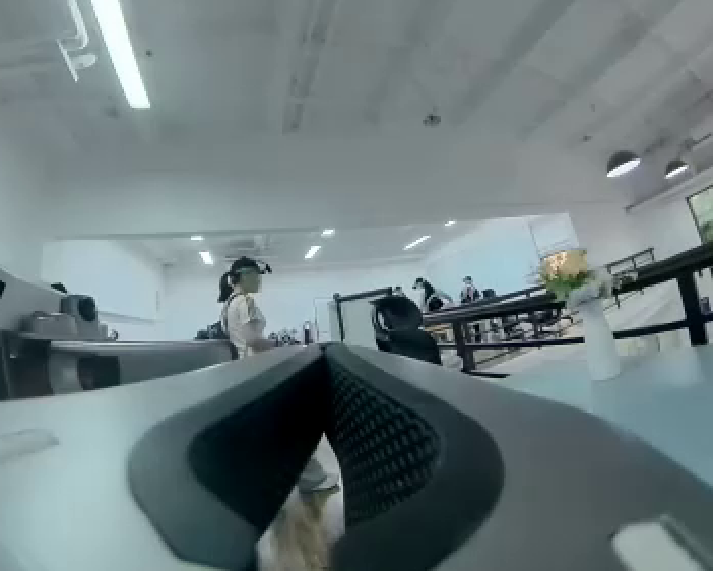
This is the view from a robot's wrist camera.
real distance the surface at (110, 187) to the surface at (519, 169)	5.85 m
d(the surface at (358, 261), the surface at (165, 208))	3.65 m
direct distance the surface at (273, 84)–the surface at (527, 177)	4.24 m
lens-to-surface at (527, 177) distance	4.59 m
